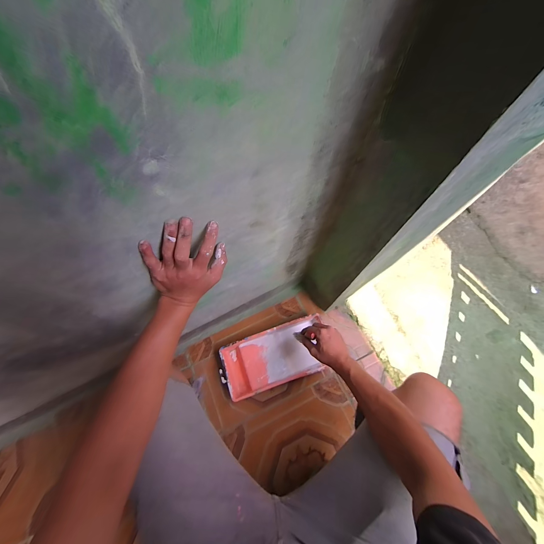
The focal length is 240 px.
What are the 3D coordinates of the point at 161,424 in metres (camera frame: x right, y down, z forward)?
(-0.203, 0.279, 0.447)

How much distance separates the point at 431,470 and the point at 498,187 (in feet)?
4.282

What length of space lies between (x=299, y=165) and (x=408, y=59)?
15.4 centimetres

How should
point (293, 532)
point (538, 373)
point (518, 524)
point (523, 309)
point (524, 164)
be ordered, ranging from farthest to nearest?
point (524, 164)
point (523, 309)
point (538, 373)
point (518, 524)
point (293, 532)

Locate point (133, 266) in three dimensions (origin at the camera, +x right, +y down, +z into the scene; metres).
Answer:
(-0.196, -0.007, 0.344)

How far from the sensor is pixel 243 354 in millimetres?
733

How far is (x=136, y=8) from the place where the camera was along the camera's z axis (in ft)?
0.466

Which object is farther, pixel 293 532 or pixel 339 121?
pixel 293 532

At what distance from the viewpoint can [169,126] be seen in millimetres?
207

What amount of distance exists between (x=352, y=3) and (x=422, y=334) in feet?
2.812

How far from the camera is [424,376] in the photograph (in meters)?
0.481

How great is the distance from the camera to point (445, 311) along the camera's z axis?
0.868 metres

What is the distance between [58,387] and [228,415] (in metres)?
0.440

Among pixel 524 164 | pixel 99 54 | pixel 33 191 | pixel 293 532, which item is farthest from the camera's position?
pixel 524 164

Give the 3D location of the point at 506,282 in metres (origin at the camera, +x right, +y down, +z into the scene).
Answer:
(0.948, 0.043, 0.986)

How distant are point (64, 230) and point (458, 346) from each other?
104.8 cm

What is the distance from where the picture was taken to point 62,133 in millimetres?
174

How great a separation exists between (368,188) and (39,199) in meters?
0.404

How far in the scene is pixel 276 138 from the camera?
10.82 inches

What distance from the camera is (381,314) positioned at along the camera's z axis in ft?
2.695

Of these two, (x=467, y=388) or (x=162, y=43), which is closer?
(x=162, y=43)

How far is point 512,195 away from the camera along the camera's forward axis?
107.5 cm

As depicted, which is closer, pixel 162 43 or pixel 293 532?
pixel 162 43
